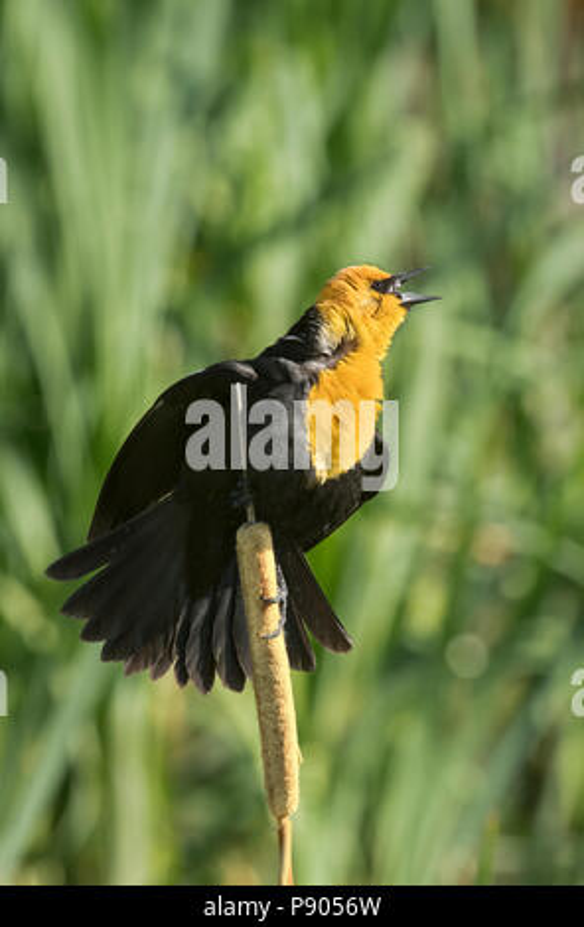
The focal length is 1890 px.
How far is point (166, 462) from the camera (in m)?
0.93
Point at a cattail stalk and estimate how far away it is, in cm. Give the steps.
Position in the image: (271, 677)
Opposite edges: (239, 389), (291, 882)
Size in the image = √((291 - 239)² + (882 - 389)²) = 496 px
Real size ≈ 22.6 cm
Distance = focal length · real size / size in the image = 1890 · 22.6 / 496 = 86.1 cm
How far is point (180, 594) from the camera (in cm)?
98.0
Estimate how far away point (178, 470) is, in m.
0.91
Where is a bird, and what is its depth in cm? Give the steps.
Position in the image: (208, 505)
Opposite edges: (125, 671), (417, 269)
Size in the image = √((417 - 125)² + (671 - 269)²) = 497 px
Real size ≈ 24.7 cm
Distance = focal length · real size / size in the image = 1890 · 24.7 / 497 = 93.9 cm
